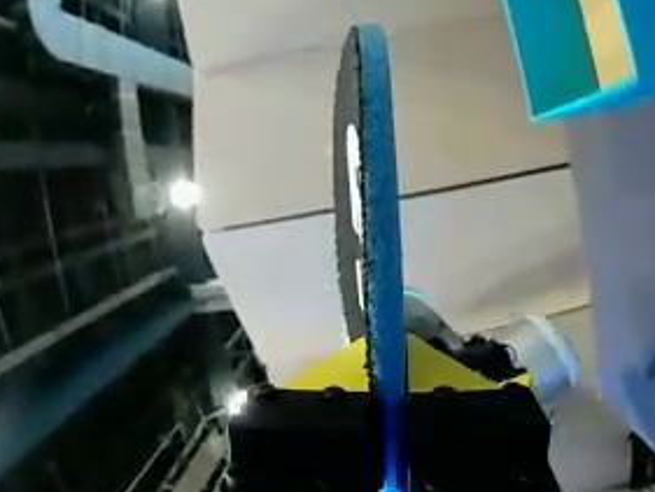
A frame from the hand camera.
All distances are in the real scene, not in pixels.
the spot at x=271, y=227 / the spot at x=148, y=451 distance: 5.487 metres
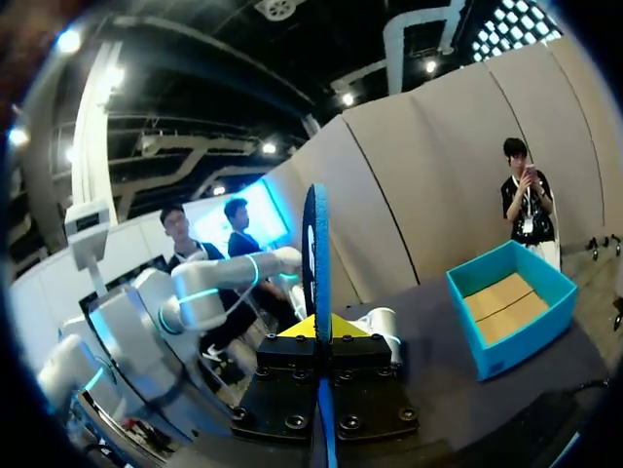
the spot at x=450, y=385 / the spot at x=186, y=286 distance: 0.718 metres
